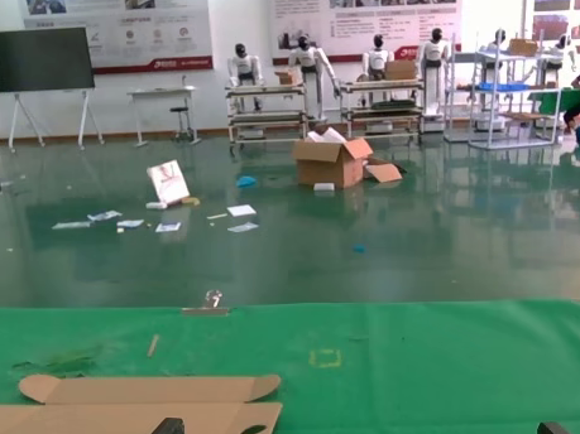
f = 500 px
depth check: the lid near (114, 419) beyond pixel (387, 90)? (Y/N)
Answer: N.
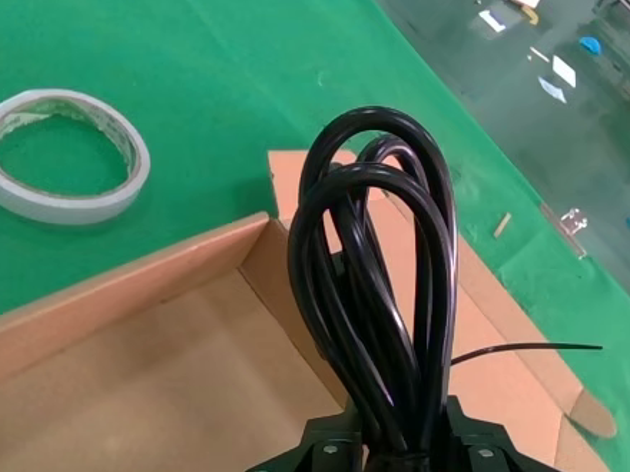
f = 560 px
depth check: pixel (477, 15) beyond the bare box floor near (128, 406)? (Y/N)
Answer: Y.
